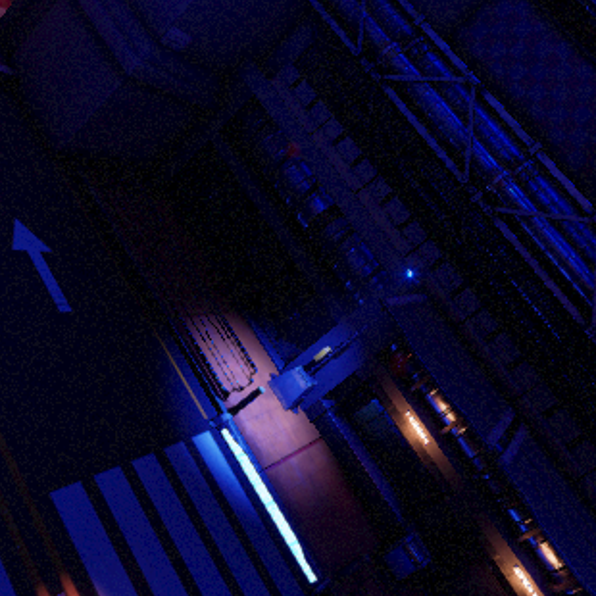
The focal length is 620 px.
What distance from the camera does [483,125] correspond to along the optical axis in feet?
55.3

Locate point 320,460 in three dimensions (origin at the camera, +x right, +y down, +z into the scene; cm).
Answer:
(76, 479, 1913)

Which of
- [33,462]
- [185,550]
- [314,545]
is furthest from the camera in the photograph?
[314,545]

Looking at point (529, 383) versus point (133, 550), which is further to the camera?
point (529, 383)

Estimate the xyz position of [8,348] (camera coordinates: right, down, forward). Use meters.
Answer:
(-5.93, 0.96, 13.35)

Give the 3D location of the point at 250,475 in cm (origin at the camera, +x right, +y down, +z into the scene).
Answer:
(-113, 446, 1643)

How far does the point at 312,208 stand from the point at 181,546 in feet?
35.6

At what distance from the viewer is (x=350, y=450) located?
773 inches

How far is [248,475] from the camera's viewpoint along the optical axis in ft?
53.8

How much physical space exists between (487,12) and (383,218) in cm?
860

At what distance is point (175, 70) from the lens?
61.8ft

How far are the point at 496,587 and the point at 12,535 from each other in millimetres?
13546

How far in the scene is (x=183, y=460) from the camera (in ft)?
49.6

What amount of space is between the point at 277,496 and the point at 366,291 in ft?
21.7

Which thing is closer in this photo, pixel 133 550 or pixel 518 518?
pixel 133 550

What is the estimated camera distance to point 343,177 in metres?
19.3

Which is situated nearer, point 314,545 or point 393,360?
point 314,545

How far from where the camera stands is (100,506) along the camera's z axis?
499 inches

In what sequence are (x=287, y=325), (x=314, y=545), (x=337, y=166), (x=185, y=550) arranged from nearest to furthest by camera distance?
(x=185, y=550) < (x=314, y=545) < (x=337, y=166) < (x=287, y=325)

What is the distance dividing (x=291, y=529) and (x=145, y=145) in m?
13.2

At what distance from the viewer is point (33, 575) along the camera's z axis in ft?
35.7

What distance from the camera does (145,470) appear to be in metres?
14.1

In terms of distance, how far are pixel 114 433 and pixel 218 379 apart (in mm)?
4110
